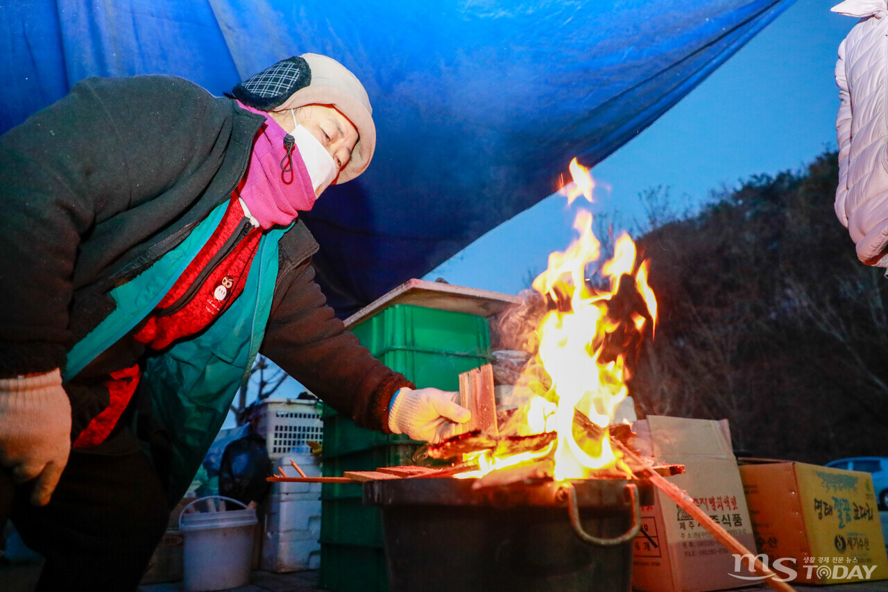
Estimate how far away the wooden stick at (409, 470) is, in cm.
165.9
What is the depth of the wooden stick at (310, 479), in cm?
159.3
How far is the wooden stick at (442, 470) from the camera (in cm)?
152.1
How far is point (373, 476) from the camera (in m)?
1.550
